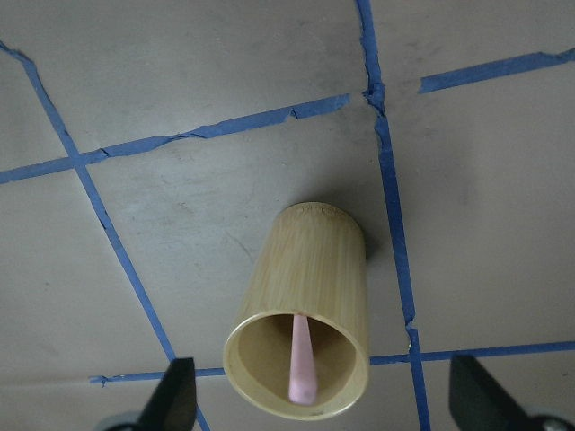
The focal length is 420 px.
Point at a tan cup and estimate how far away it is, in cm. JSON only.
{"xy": [310, 267], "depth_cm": 24.1}
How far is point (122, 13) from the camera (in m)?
0.275
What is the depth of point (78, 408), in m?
0.488
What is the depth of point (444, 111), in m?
0.276
